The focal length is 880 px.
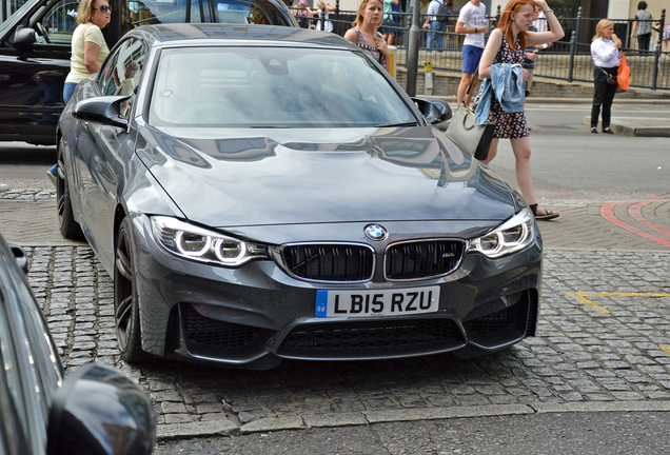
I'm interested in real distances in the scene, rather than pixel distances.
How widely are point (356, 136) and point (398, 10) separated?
20.2 m

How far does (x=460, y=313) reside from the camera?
3.64 m

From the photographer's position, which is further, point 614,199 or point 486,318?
point 614,199

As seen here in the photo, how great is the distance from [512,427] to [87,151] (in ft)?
9.71

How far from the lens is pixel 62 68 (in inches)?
360

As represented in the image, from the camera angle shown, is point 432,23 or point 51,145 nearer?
point 51,145

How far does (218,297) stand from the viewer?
3426mm

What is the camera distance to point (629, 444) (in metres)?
3.33

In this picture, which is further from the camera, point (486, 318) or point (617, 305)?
point (617, 305)

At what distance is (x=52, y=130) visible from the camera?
363 inches

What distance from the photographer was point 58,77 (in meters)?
9.15

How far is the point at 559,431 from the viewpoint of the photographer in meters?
3.41

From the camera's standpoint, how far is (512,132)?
7.25 meters

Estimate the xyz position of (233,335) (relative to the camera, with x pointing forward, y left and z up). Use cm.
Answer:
(355, 41, -43)

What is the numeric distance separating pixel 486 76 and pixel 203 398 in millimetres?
4387

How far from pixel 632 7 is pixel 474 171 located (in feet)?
96.4

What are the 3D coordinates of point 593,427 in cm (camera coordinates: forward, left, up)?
(346, -102, -79)

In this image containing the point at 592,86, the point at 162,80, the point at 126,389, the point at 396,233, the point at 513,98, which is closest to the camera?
the point at 126,389

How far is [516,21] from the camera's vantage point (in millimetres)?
7055

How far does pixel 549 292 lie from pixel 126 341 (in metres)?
2.72

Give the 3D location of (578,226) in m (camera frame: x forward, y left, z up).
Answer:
(7.47, -2.07, 0.00)

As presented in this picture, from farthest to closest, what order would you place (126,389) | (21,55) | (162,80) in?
1. (21,55)
2. (162,80)
3. (126,389)

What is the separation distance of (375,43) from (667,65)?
16.2 meters
